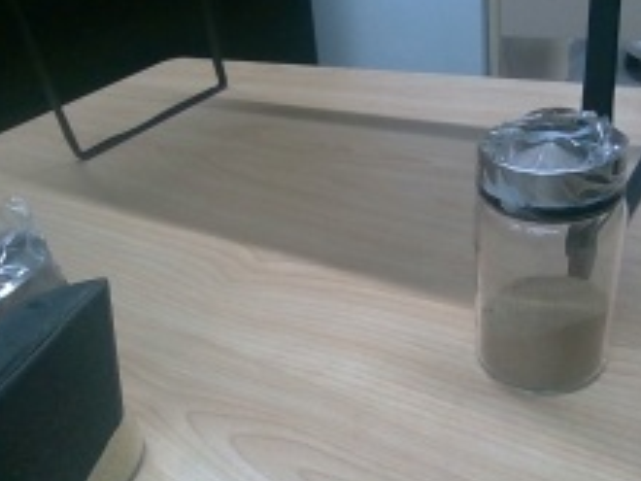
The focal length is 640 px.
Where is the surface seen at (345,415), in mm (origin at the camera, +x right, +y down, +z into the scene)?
(13, 88, 317)

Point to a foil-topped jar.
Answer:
(549,249)

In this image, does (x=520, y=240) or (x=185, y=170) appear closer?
(x=520, y=240)

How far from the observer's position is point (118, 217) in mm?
566

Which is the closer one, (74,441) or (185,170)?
(74,441)

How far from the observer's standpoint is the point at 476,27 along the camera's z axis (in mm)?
1797

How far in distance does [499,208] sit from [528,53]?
192.3 centimetres

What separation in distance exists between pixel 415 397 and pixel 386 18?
5.912 ft

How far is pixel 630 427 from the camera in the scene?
0.28 meters

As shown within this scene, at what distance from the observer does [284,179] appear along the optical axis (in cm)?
57.1

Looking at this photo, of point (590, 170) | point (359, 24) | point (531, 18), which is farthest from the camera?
point (359, 24)

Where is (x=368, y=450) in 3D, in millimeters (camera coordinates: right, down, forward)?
(23, 99, 295)

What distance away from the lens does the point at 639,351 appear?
0.32m

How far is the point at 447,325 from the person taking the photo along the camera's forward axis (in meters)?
0.36

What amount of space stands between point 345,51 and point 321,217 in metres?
1.72

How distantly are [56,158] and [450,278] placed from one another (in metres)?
0.52

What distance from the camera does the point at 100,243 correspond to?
531 millimetres

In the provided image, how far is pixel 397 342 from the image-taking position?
14.05 inches
